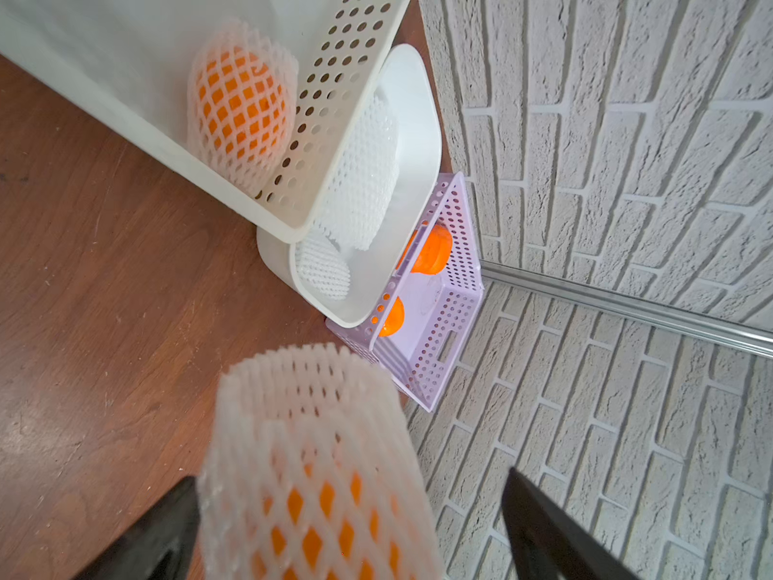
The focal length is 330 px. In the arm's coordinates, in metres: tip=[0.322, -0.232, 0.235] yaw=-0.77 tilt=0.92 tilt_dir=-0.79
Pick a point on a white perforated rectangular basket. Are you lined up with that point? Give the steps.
White perforated rectangular basket: pixel (111, 51)
Spot straight below the gripper: (88, 280)
Offset right in the picture ~ 0.049 m
Offset up in the picture ~ 0.122 m
Picture right, in the arm's axes = (cos(yaw), sin(yaw)) = (cos(-0.77), sin(-0.77)) = (0.718, -0.696)
Picture up, in the arm's axes = (-sin(yaw), cos(yaw)) = (0.696, 0.718)
Move = offset right * picture right + offset up * picture up = 0.049 * (0.718, -0.696) + 0.122 * (0.696, 0.718) = (0.120, 0.053) m
New position = tip + move = (0.322, -0.232) + (0.120, 0.053) = (0.442, -0.179) m
Length of the move = sqrt(0.120**2 + 0.053**2) = 0.131 m
Lined up (within 0.02 m)? 0.131 >= 0.02, so no
